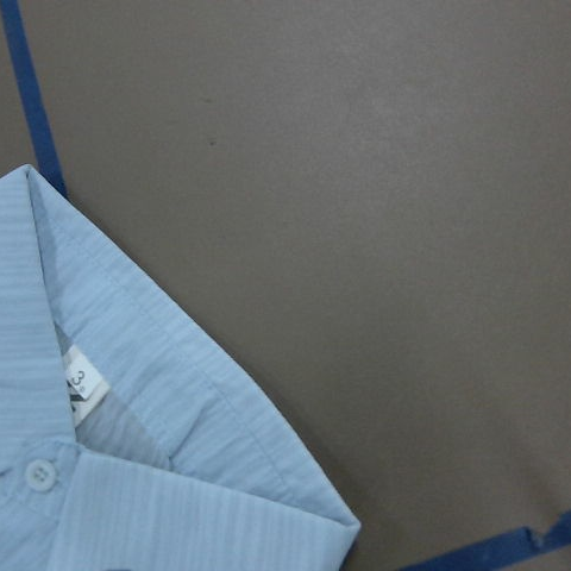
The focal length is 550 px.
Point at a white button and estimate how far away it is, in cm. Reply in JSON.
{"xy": [39, 472], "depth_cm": 21.5}
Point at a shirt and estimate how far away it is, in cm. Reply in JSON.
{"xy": [0, 466], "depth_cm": 21.9}
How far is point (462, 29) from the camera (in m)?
0.237
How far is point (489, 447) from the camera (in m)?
0.193
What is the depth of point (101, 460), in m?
0.211
